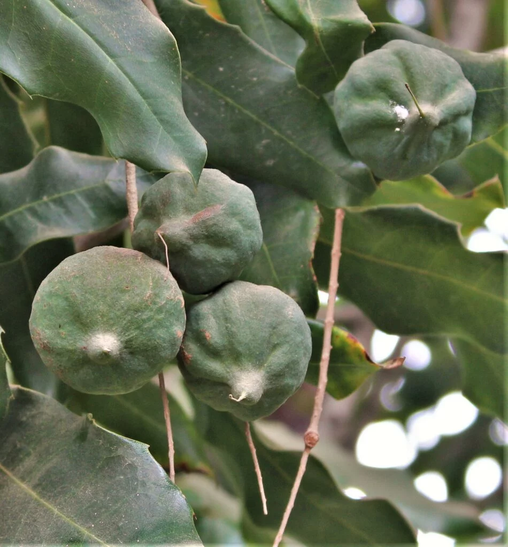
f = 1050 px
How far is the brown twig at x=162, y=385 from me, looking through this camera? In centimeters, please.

The brown twig at x=162, y=385 has a depth from the camera of 22.7 cm.

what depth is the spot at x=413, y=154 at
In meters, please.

The distance from the camera to the spot at x=413, y=154 is 0.243 m.

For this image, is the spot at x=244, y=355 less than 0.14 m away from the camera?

nope

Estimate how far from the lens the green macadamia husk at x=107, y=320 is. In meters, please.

The estimated depth of the green macadamia husk at x=107, y=320 from the camera is 0.209 m.

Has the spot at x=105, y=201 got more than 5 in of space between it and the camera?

yep

